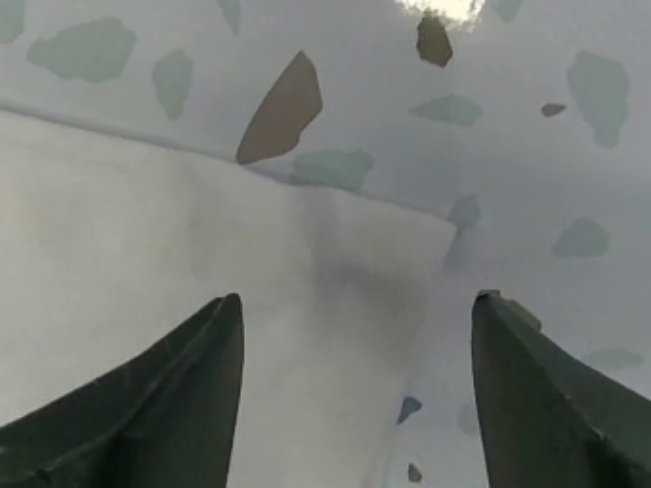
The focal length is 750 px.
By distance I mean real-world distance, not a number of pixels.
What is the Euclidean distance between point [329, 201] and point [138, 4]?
Measured point to point, point [329, 201] and point [138, 4] are 5.8 cm apart.
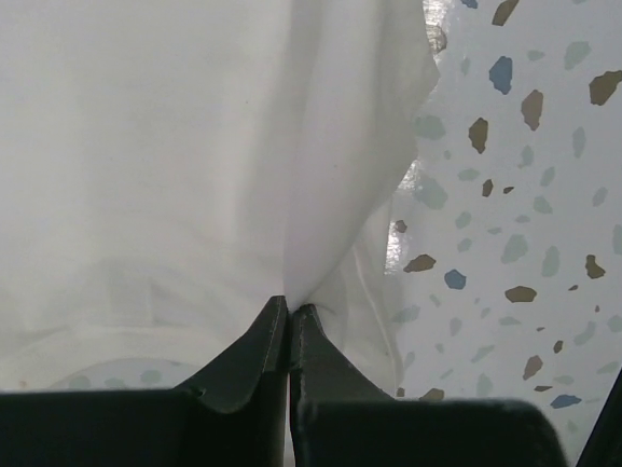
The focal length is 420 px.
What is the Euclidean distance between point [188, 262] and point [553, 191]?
Measured point to point, point [188, 262] and point [553, 191] are 22.1 cm apart.
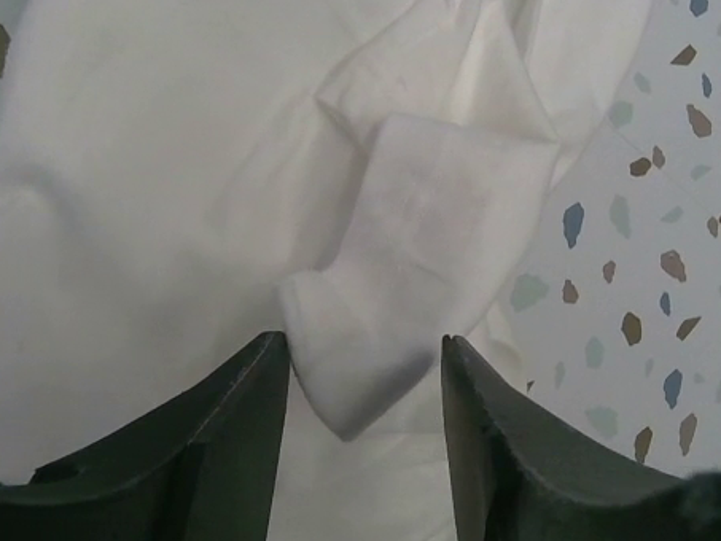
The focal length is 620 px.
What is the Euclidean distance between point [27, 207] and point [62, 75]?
Measured point to point, point [27, 207] and point [62, 75] are 3.6 cm apart.
